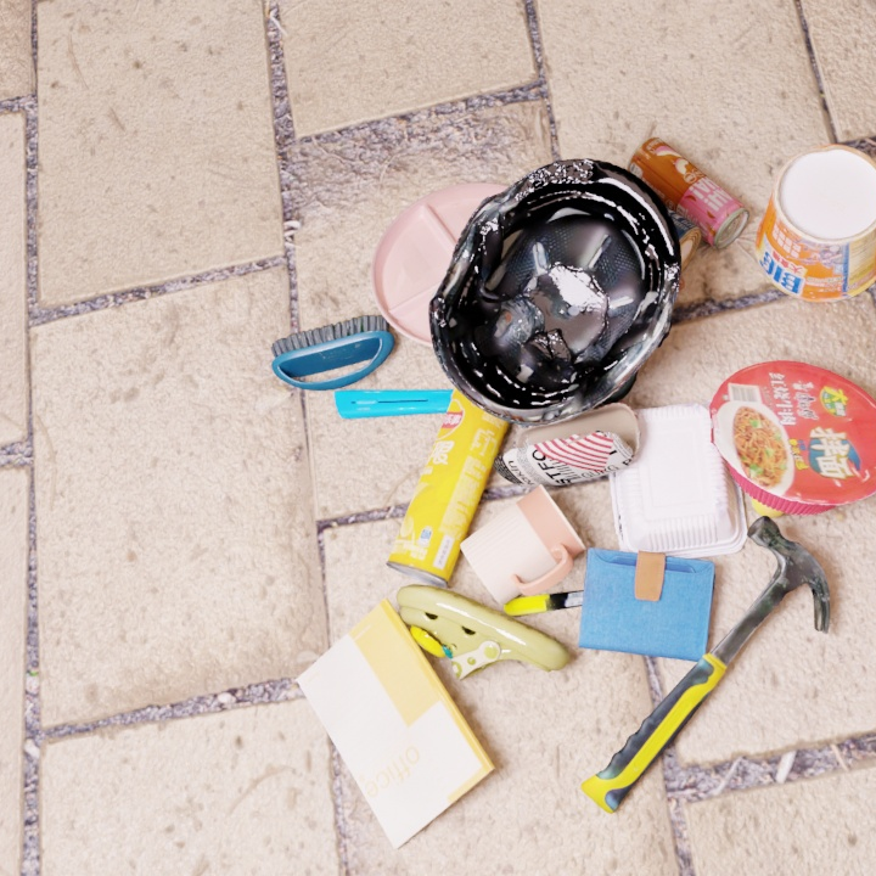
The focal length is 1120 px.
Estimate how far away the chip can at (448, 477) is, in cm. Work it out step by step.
Edge pixels: (482, 409), (415, 579)
Actual size parallel to the image plane: about 19.6 cm
Apparent size = sqrt((482 - 415)^2 + (579 - 409)^2) = 183 px
Depth = focal length * actual size / apparent size = 1120 * 19.6 / 183 = 120.0 cm
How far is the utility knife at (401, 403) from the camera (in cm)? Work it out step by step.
Edge pixels: (335, 404), (448, 403)
Actual size parallel to the image plane: about 12.8 cm
Apparent size = sqrt((448 - 335)^2 + (404 - 403)^2) = 113 px
Depth = focal length * actual size / apparent size = 1120 * 12.8 / 113 = 126.9 cm
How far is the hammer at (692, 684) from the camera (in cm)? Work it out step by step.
Edge pixels: (786, 536), (606, 812)
Actual size parallel to the image plane: about 32.5 cm
Apparent size = sqrt((786 - 606)^2 + (812 - 536)^2) = 330 px
Depth = focal length * actual size / apparent size = 1120 * 32.5 / 330 = 110.3 cm
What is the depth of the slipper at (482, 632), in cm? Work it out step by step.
Edge pixels: (396, 592), (565, 666)
Actual size parallel to the image plane: about 18.7 cm
Apparent size = sqrt((565 - 396)^2 + (666 - 592)^2) = 184 px
Depth = focal length * actual size / apparent size = 1120 * 18.7 / 184 = 113.8 cm
